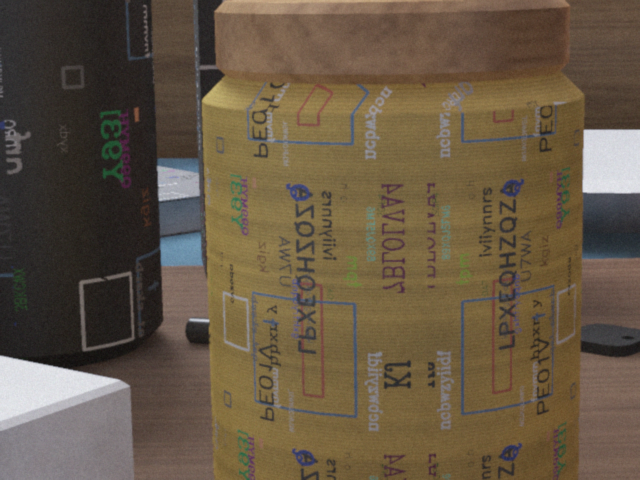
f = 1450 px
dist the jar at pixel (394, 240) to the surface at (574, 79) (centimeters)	63
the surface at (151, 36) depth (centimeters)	43
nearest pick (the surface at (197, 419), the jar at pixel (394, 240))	jar at pixel (394, 240)
